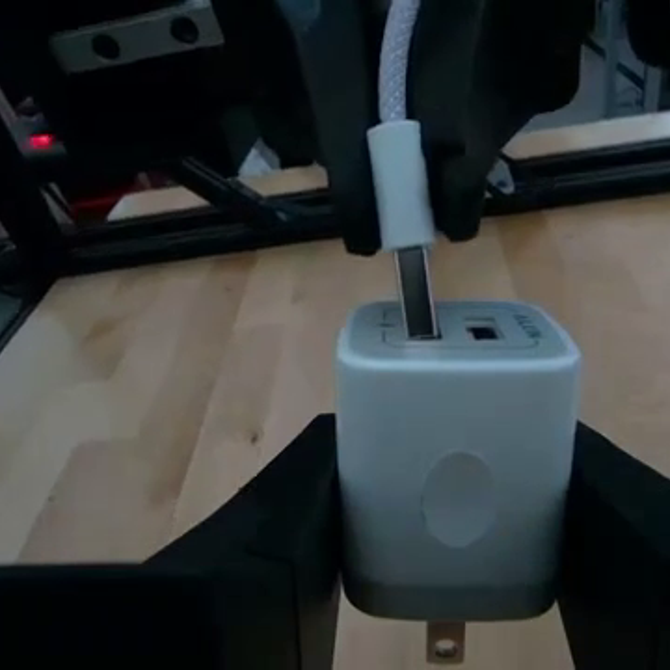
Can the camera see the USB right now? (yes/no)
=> Yes
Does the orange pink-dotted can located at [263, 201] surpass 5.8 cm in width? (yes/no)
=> Not in view
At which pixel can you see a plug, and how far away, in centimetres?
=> [419, 294], 8.5 cm
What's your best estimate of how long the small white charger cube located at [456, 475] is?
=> Approx. 4.5 cm
